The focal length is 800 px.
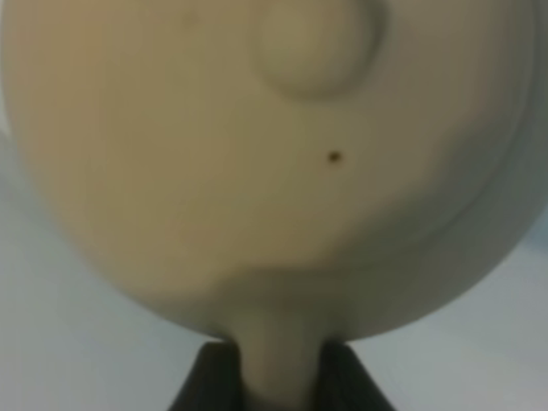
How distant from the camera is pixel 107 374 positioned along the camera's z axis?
1.254 feet

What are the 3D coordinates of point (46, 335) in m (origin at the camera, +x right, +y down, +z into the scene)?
(-0.107, 0.061, 0.380)

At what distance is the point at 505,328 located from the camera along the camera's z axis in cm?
29.4

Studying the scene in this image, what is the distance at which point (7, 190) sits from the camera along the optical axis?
0.390 meters

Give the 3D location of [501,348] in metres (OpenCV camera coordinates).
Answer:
(0.083, 0.052, 0.302)

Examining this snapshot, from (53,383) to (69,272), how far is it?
0.052 m

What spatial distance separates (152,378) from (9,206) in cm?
10.8

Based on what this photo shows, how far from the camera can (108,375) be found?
0.382 metres

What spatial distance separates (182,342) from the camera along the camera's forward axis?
39.2 cm

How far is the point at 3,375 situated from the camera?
368mm

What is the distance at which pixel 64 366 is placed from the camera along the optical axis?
378mm

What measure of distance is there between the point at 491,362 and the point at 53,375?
0.196 metres

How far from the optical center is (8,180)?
1.284 feet

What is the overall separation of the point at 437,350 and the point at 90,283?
0.168 meters

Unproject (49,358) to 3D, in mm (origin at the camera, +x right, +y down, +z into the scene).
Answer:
(-105, 71, 377)

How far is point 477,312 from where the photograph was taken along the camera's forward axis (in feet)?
0.975
